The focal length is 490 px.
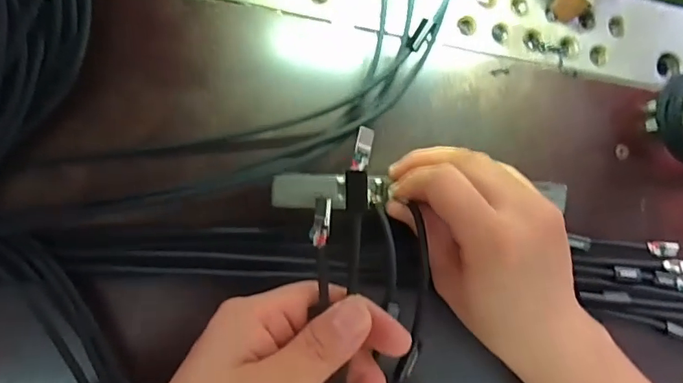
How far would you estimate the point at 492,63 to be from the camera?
1.041 feet

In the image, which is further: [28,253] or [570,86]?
[570,86]

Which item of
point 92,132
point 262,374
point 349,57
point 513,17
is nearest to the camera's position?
point 262,374

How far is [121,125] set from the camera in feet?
0.878

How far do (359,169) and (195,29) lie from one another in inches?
5.42

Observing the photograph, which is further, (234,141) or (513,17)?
(513,17)

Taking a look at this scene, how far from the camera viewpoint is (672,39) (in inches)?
13.74

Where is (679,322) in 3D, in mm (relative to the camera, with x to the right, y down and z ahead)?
(228, 89, 337)

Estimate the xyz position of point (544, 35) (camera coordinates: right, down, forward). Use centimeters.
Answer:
(13.4, -10.3, 32.9)

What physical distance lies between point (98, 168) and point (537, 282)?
0.758 feet

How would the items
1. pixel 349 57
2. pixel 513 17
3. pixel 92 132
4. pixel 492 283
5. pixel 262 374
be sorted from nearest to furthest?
pixel 262 374, pixel 492 283, pixel 92 132, pixel 349 57, pixel 513 17

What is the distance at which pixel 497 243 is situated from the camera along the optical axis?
225 mm

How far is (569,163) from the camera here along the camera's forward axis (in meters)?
0.327

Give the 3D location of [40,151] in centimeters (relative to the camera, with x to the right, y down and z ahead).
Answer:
(-15.4, -2.0, 25.1)

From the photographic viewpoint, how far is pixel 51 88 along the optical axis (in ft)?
0.813

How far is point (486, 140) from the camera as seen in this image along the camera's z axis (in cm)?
31.4

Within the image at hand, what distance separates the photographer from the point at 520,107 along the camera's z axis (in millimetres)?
321

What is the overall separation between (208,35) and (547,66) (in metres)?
0.215

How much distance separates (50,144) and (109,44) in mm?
63

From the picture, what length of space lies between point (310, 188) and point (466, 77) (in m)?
0.126

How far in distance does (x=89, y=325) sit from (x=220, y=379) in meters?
0.110

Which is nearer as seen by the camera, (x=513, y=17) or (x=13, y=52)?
(x=13, y=52)

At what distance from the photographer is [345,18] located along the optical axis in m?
0.299
